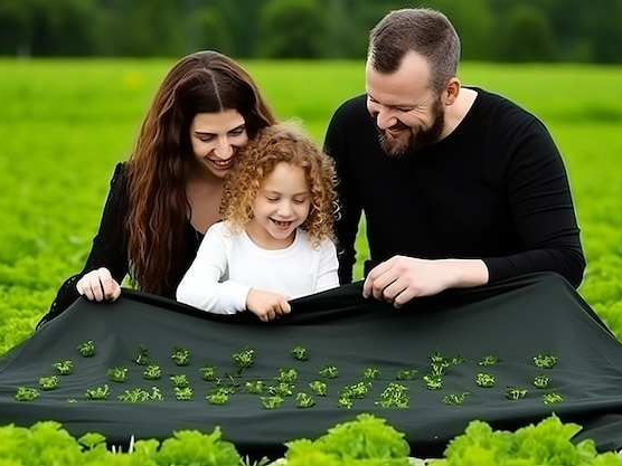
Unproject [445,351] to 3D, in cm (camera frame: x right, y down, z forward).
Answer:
(52, 45, 976)

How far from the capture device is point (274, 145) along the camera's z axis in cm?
1068

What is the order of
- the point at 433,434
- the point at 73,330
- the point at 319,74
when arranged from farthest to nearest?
the point at 319,74
the point at 73,330
the point at 433,434

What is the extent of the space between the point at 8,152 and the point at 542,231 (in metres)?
29.7

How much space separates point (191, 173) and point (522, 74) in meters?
64.6

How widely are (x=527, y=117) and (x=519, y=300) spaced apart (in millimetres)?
1360

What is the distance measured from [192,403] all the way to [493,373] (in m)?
1.27

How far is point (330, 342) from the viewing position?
32.5 ft

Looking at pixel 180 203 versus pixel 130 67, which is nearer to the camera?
pixel 180 203

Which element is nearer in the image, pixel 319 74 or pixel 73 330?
pixel 73 330

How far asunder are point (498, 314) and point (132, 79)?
57.6m

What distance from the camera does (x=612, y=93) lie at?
66.2m

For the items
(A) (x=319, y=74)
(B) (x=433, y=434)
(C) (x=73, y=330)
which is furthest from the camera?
(A) (x=319, y=74)

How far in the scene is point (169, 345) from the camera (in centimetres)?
983

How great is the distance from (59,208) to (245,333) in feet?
50.8

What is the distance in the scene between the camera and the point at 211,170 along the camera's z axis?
36.9ft

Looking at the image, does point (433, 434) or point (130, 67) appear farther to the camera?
point (130, 67)

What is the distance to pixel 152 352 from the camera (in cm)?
978

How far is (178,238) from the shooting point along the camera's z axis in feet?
37.2

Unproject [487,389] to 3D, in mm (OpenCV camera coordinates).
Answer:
(631, 561, 9130)

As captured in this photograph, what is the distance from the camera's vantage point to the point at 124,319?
998 cm

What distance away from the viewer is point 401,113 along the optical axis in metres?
10.6

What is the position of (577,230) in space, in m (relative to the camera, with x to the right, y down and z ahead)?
(1.12, -0.01, 10.68)
